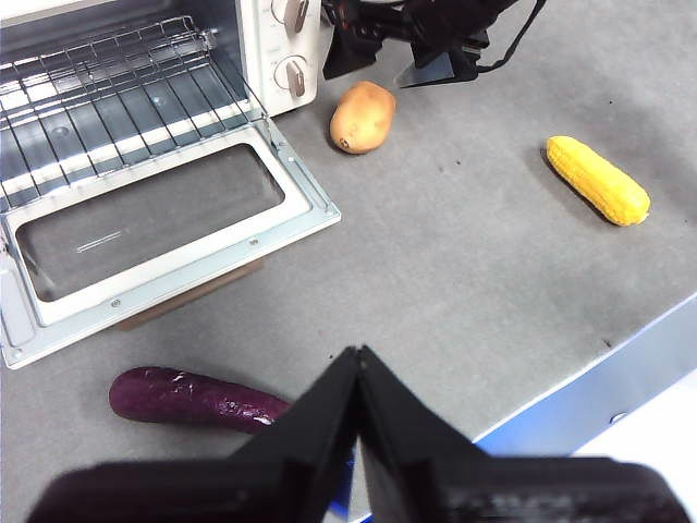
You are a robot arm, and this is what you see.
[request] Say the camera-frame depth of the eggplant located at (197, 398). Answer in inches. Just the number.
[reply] 15.3
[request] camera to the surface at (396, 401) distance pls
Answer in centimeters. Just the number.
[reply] 9.7
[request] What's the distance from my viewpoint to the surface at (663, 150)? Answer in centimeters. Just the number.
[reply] 61.7
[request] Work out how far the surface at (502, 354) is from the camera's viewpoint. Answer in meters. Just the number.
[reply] 0.470
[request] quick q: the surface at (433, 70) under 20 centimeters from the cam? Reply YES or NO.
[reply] NO
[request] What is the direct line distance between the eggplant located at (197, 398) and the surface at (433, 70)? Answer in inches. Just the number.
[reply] 14.9
